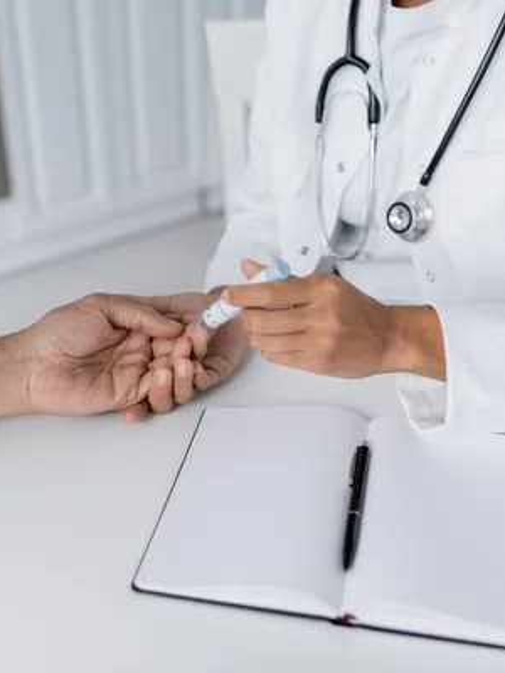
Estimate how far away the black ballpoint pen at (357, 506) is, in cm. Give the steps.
Edges: (363, 443), (346, 571)
Physical size across the line of sight ≈ 11.2 cm
Apparent size = √((363 − 346)² + (571 − 443)²) = 129 px
Focal length ≈ 900 px
Depth = focal length × physical size ÷ apparent size = 900 × 11.2 ÷ 129 = 78.1 cm
